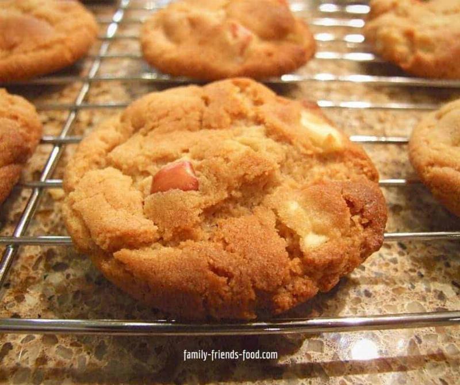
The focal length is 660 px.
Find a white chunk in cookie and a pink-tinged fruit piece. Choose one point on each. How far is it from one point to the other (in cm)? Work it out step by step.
White chunk in cookie: at (321, 132), depth ≈ 16.3 cm
Pink-tinged fruit piece: at (175, 178), depth ≈ 14.7 cm
Difference in the image plane ≈ 3.7 cm
Depth difference = 16.3 - 14.7 = 1.6 cm
Straight-line distance = √(difference in the image plane² + depth difference²) = √(3.7² + 1.6²) = 4.0 cm
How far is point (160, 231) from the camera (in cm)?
14.1
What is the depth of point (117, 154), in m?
0.158
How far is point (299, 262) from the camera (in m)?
0.138
